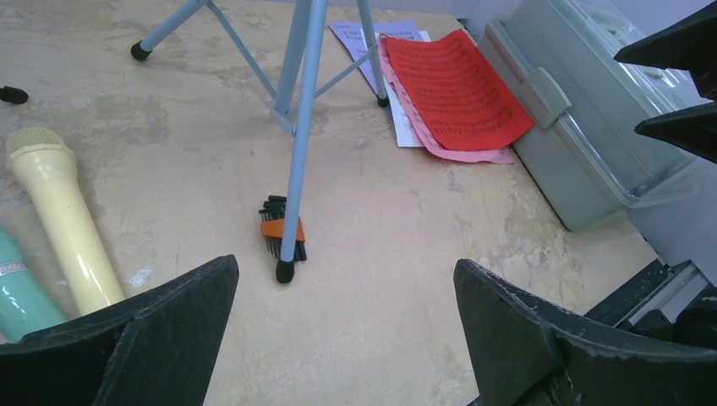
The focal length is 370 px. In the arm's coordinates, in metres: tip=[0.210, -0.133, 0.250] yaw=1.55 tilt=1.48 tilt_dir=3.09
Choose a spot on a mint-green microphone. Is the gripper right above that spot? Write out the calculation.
Mint-green microphone: pixel (30, 313)
Going straight down, the gripper lands at: (265, 379)
Gap right in the picture ≈ -0.183 m
Gap up in the picture ≈ 0.025 m
Picture right, in the arm's axes = (cos(yaw), sin(yaw)) = (cos(1.55), sin(1.55)) = (0.021, 1.000)
Picture up, in the arm's axes = (-sin(yaw), cos(yaw)) = (-1.000, 0.021)
Move = gap right × picture right + gap up × picture up = -0.183 × (0.021, 1.000) + 0.025 × (-1.000, 0.021) = (-0.029, -0.182) m
Target = tip + move = (0.210, -0.133) + (-0.029, -0.182) = (0.181, -0.315) m
Length of the move = √((-0.029)² + (-0.182)²) = 0.184 m
Lined up (within 0.02 m)? 0.184 ≥ 0.02, so no
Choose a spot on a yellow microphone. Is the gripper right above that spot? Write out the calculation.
Yellow microphone: pixel (41, 158)
Going straight down, the gripper lands at: (265, 379)
Gap right in the picture ≈ -0.231 m
Gap up in the picture ≈ 0.154 m
Picture right, in the arm's axes = (cos(yaw), sin(yaw)) = (cos(1.55), sin(1.55)) = (0.021, 1.000)
Picture up, in the arm's axes = (-sin(yaw), cos(yaw)) = (-1.000, 0.021)
Move = gap right × picture right + gap up × picture up = -0.231 × (0.021, 1.000) + 0.154 × (-1.000, 0.021) = (-0.159, -0.228) m
Target = tip + move = (0.210, -0.133) + (-0.159, -0.228) = (0.051, -0.361) m
Length of the move = √((-0.159)² + (-0.228)²) = 0.278 m
Lined up (within 0.02 m)? 0.278 ≥ 0.02, so no
